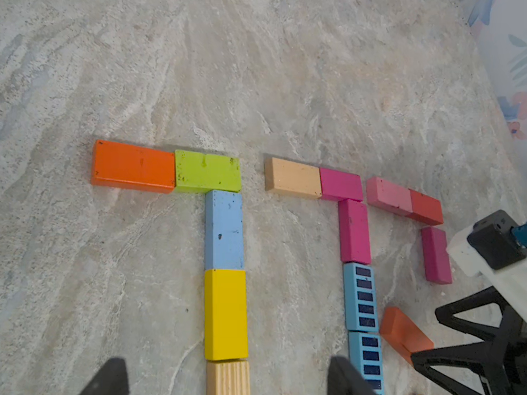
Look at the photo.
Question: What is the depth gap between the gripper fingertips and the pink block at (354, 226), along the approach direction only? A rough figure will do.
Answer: ~0.24 m

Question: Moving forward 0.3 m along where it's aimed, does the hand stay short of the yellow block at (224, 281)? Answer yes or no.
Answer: no

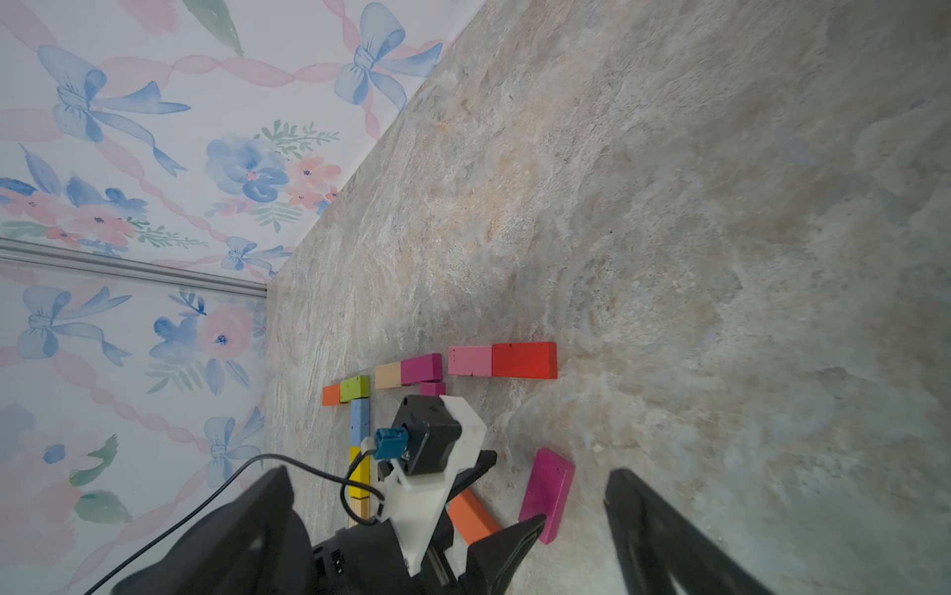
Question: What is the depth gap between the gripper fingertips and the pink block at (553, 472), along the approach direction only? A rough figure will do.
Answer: ~0.12 m

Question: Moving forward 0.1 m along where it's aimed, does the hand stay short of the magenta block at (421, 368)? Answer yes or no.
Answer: yes

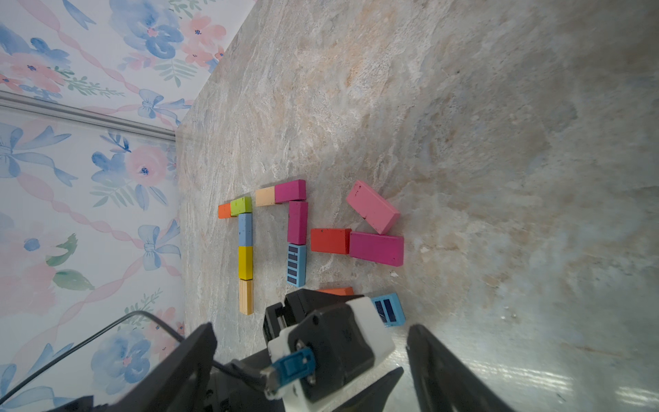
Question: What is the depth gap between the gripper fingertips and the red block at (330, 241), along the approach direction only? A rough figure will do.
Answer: ~0.19 m

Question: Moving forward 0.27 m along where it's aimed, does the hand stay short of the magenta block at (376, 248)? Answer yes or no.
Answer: no

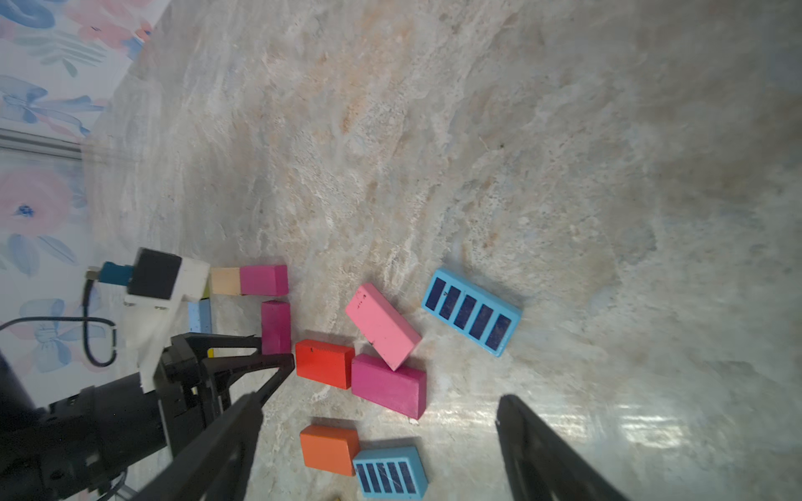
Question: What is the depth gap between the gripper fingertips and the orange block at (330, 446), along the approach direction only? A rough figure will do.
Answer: ~0.09 m

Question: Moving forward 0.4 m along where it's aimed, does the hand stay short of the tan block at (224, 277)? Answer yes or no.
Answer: no

